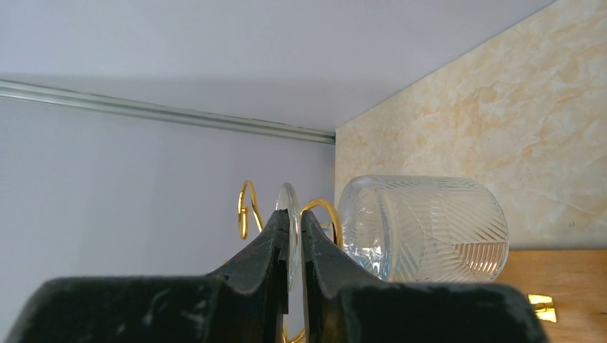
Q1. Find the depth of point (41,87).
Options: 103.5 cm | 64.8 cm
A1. 64.8 cm

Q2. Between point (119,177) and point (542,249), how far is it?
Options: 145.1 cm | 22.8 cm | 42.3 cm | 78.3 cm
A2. 78.3 cm

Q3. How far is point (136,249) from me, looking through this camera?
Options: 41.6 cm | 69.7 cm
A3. 69.7 cm

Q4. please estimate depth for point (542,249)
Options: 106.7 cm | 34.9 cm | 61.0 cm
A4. 34.9 cm

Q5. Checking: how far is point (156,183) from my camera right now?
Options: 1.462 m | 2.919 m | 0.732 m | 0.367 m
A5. 0.732 m

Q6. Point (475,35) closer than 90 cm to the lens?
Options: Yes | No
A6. Yes

